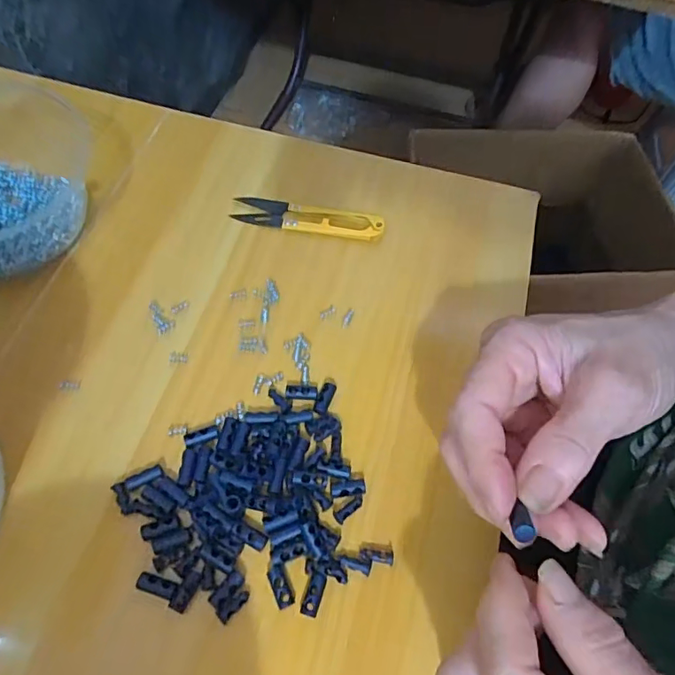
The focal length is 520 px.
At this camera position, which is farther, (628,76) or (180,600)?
(628,76)

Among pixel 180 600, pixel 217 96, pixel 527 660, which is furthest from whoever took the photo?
pixel 217 96

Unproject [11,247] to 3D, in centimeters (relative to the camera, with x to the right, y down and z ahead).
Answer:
(-20.4, -5.6, 32.5)

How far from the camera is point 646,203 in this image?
35.12 inches

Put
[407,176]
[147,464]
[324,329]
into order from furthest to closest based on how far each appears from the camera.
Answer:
[407,176] > [324,329] > [147,464]

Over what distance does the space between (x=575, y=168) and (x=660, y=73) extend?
178 millimetres

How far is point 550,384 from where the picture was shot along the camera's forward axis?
0.222 metres

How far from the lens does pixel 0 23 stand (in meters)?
0.600

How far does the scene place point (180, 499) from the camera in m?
0.264

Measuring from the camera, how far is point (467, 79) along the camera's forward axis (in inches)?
50.74

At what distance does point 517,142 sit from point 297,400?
665mm

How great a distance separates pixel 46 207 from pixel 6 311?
7.4 cm

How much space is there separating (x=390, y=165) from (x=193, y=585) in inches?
12.31

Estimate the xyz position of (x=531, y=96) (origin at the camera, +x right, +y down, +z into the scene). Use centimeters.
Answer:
(33.0, -40.9, 88.4)

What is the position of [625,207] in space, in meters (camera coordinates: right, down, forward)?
(0.499, -0.224, 0.900)

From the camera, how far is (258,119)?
1.269m

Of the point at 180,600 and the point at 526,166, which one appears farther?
the point at 526,166

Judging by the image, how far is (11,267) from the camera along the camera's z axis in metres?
0.320

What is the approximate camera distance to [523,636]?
0.165 metres

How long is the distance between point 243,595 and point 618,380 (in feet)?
0.626

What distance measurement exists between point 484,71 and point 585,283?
2.750 feet

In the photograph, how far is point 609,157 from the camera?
818 millimetres
